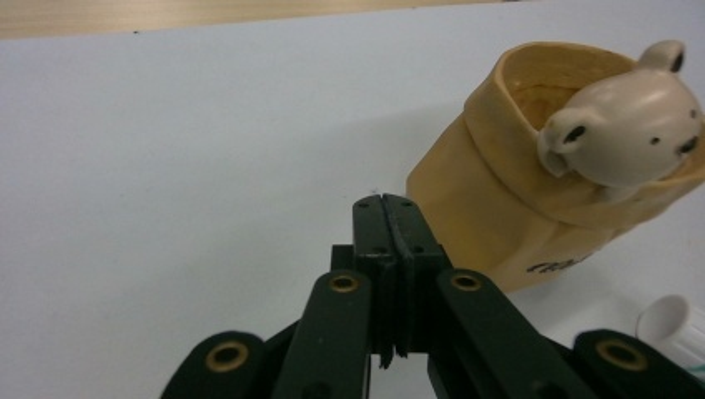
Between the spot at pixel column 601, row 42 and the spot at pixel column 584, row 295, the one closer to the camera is the spot at pixel column 584, row 295.
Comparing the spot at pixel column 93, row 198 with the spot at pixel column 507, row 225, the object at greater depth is the spot at pixel column 93, row 198.
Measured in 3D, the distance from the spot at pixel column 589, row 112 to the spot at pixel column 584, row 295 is 12 cm.
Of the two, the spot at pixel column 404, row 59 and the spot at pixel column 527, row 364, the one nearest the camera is the spot at pixel column 527, row 364.
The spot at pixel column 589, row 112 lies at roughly 8 cm from the camera.
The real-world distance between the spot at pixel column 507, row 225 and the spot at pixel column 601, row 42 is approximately 30 cm.
